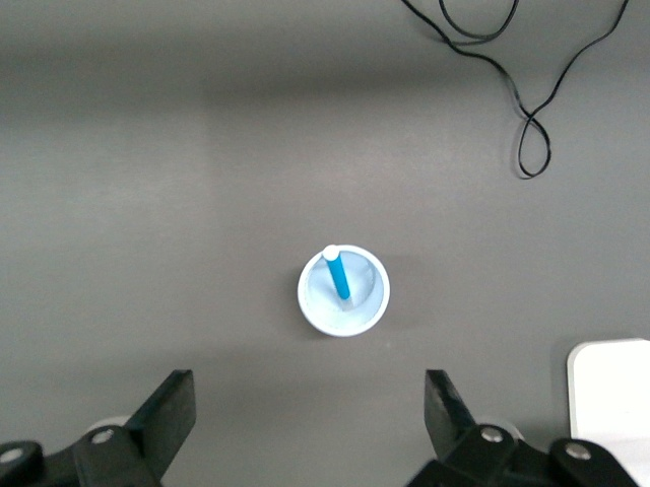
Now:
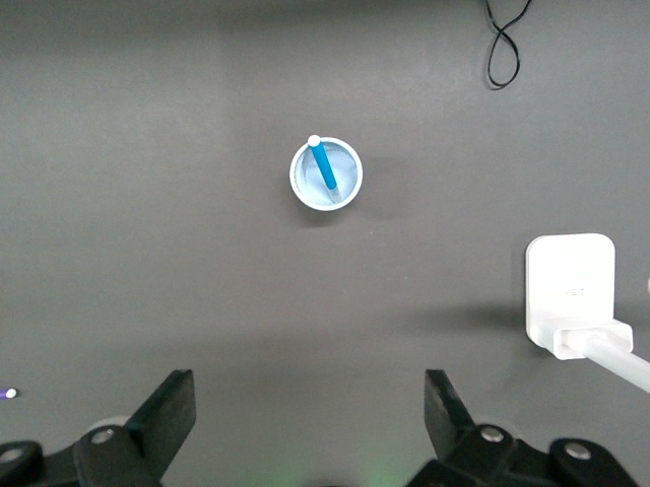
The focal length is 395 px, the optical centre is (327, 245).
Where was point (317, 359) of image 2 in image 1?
out of view
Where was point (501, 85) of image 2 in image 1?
[532, 175]
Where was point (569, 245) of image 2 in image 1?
[616, 353]
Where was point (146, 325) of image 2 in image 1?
hidden
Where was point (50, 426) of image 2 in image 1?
out of view
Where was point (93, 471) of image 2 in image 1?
on the gripper
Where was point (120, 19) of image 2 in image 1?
[80, 91]
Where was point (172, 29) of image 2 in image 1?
[145, 104]
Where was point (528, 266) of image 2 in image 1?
[571, 379]
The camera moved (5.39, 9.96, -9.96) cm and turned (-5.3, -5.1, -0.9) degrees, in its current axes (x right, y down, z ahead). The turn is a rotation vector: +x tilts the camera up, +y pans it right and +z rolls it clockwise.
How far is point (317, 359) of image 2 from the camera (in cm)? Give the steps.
Match in image 1: out of view, so can't triangulate
Depth ~ 62.7 cm
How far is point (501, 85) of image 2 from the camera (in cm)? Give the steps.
Match in image 1: (532, 175)
Lens distortion: small
Corrected for the turn = (532, 175) rotated by (5.3, 5.1, 0.9) degrees = (586, 135)
Parallax in x = 586 - 501 = 85 px
Pixels from centre = 586 - 327 = 259 px
Depth = (focal length * move right - pixels from centre * move ahead) / parallax = (395 * 5.39 - 259 * (-9.96)) / 85 = (2129.05 - (-2579.64)) / 85 = 4708.69 / 85 = 55.4 cm
